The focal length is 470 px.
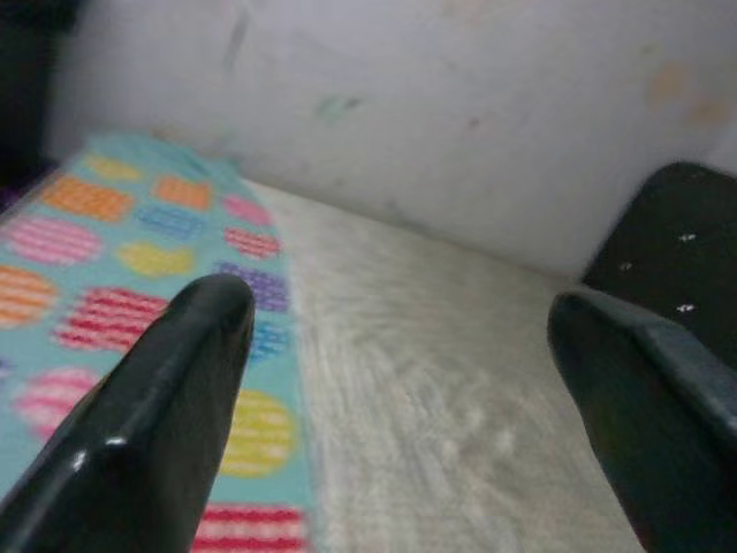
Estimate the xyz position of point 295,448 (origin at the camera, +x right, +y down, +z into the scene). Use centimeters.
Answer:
(-9.4, 21.0, 56.5)

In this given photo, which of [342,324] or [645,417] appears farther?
[342,324]

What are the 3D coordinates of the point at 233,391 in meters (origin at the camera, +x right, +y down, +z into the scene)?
(-0.026, 0.022, 0.088)

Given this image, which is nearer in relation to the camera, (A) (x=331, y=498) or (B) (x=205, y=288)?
(B) (x=205, y=288)

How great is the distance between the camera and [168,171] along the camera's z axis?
1109 millimetres

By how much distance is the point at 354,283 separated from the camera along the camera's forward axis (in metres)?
1.03

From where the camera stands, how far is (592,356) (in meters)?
0.09

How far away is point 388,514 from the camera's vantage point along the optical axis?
1.768ft

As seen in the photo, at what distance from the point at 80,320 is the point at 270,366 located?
255 millimetres

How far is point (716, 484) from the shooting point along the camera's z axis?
0.06m

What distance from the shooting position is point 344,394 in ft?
2.27

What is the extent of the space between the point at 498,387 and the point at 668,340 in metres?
0.86

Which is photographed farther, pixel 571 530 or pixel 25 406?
pixel 571 530

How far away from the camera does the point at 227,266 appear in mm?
873

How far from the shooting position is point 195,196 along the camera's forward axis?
1.06m

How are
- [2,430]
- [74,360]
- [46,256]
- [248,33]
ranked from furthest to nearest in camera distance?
1. [248,33]
2. [46,256]
3. [74,360]
4. [2,430]

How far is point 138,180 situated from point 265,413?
671 millimetres

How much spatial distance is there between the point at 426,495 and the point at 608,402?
568 millimetres

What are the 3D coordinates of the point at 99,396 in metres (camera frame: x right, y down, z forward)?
(-0.036, 0.016, 0.060)

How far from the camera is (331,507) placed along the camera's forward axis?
0.52 metres

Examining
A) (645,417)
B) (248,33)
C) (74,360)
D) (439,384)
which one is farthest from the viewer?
(248,33)

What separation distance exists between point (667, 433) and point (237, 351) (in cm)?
7.1

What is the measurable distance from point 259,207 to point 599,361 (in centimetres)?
114.9
